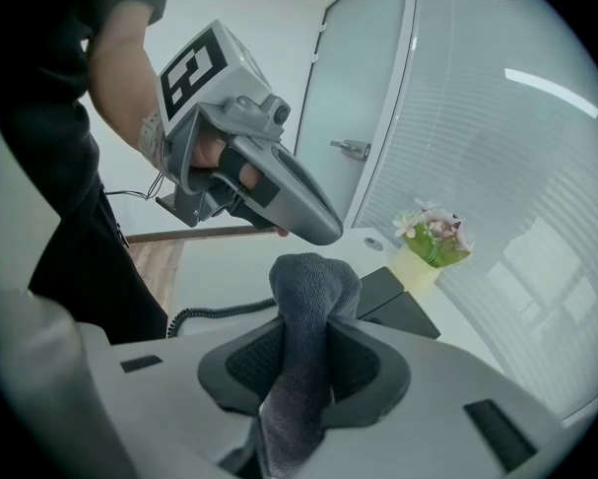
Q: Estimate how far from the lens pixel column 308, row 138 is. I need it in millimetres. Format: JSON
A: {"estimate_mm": 995}
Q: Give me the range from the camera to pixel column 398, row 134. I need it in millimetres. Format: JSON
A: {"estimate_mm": 401}
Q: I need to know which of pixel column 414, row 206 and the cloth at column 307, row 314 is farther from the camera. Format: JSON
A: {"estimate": "pixel column 414, row 206"}
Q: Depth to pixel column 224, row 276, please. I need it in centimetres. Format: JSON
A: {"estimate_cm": 25.3}
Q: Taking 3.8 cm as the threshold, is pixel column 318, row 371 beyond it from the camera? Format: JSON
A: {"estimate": true}
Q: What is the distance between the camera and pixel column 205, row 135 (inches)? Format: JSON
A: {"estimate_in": 3.3}
